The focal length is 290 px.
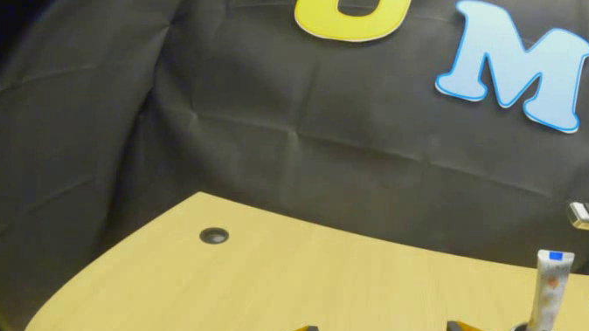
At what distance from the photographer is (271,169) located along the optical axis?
2.618 feet

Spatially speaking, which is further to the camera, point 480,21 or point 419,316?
point 480,21

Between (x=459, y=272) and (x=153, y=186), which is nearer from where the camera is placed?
(x=459, y=272)

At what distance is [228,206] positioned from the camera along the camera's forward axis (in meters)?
0.690

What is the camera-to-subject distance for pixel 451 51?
557mm

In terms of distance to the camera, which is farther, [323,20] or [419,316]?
[323,20]

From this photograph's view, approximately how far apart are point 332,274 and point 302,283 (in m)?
0.062

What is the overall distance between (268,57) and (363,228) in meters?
0.603

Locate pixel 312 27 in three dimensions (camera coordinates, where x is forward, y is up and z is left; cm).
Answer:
(69.1, 42.9, -1.5)

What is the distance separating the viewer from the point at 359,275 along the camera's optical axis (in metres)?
0.462

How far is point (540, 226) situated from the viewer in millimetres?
500

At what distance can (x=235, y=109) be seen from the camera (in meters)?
0.813

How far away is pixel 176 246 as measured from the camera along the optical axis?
0.496m

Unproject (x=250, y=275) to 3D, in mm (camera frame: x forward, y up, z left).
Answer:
(442, -204, 86)

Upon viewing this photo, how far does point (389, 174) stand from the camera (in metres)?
0.665

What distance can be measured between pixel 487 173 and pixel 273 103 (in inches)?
23.52

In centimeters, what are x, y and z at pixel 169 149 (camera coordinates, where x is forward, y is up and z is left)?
(96.0, 7.8, 46.3)

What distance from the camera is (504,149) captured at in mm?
531

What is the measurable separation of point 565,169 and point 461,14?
0.538 metres

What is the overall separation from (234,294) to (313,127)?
1.623ft

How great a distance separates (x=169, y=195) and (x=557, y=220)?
50.17 inches

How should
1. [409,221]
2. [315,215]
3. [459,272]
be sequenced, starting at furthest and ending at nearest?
[315,215] > [409,221] > [459,272]

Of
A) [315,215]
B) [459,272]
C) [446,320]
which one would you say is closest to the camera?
[446,320]
